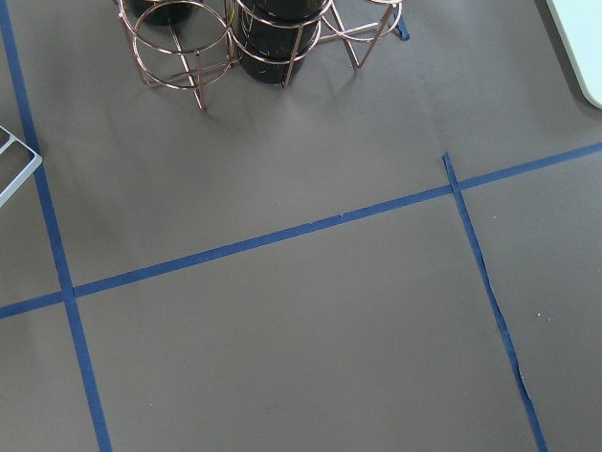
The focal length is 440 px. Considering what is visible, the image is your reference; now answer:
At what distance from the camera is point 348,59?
0.490 m

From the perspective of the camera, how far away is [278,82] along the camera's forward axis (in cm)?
46.8

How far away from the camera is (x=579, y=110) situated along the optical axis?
533 mm

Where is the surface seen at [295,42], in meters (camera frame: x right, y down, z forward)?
(-0.005, -0.161, 0.390)

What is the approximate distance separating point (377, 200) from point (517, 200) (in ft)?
0.542

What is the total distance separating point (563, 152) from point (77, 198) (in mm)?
532

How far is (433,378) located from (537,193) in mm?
241

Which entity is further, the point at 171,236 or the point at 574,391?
the point at 574,391

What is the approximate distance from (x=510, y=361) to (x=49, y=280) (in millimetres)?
466

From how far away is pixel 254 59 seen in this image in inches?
17.13

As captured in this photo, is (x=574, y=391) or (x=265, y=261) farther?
(x=574, y=391)

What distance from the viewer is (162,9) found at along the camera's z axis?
437 millimetres

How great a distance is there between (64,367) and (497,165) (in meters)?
0.487

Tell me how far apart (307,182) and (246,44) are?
14.5 cm

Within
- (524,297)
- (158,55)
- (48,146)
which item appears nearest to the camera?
(48,146)

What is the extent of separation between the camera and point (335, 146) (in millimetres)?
472

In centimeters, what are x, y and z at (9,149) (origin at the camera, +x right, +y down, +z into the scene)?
(-27.3, -7.1, 41.4)

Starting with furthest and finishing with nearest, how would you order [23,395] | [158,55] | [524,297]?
1. [524,297]
2. [158,55]
3. [23,395]

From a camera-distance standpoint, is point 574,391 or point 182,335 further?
point 574,391

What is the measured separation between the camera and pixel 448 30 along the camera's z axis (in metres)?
0.518

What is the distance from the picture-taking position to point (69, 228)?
16.30 inches

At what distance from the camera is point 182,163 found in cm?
44.2

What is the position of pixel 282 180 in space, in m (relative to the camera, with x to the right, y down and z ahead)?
(-0.019, -0.047, 0.457)
